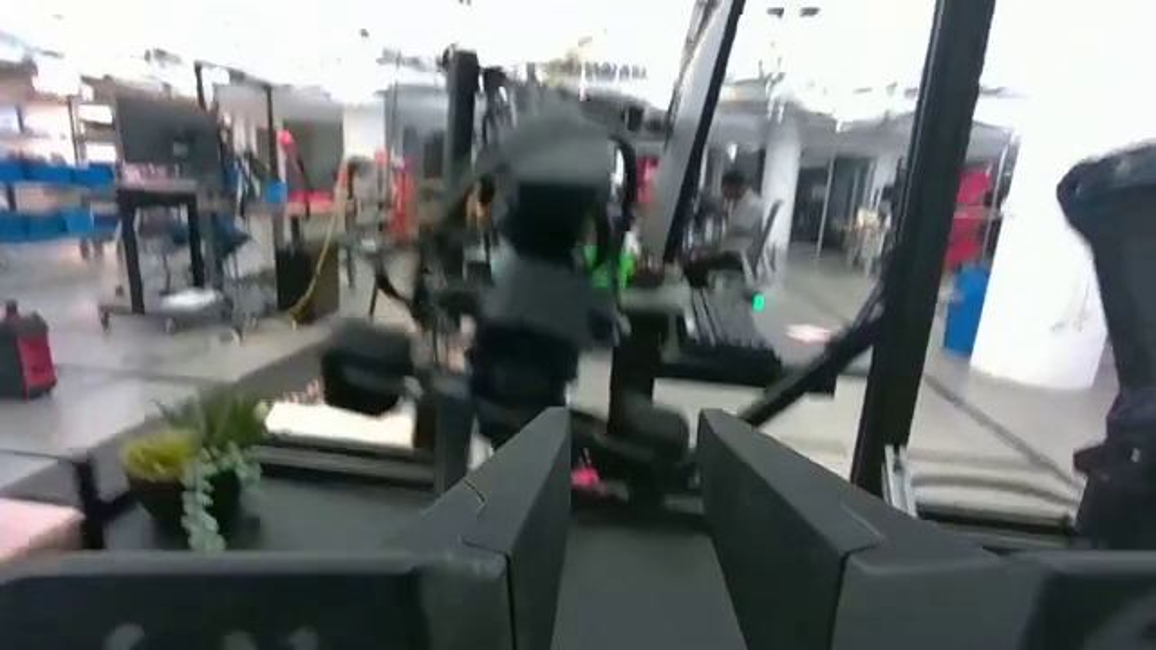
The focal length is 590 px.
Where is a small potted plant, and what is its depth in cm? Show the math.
Location: (190, 468)
Endpoints: (160, 525), (225, 392)
Span in pixels = sqrt((225 - 160)^2 + (525 - 392)^2) = 148 px
True span ≈ 13.0 cm
Distance from the camera = focal length * true span / span in pixels = 590 * 13.0 / 148 = 51.8 cm
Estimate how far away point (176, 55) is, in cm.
430.5
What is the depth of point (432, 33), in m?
4.40
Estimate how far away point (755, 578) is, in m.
0.08
